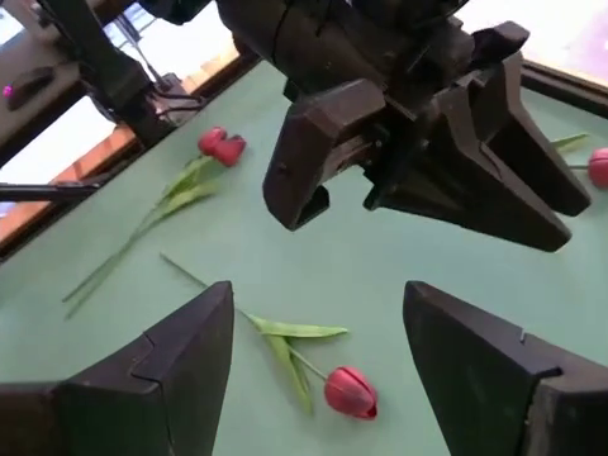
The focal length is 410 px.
Judging by depth only, is the surface at (460, 269) nearer to the viewer than the surface at (438, 34)? (yes/no)
Answer:
No
What's the depth to the surface at (103, 298)? Tell me briefly.
Answer:
21 in.
What's the depth to the surface at (457, 260)? Tell me briefly.
Answer:
Roughly 15 in.
Tell me the distance from the camera to the surface at (167, 300). Tell me briefly.
Answer:
Depth: 19 in.
I want to know how far the surface at (460, 269) is from the surface at (103, 298). Answer in a sentence.
Answer:
That's roughly 17 in.
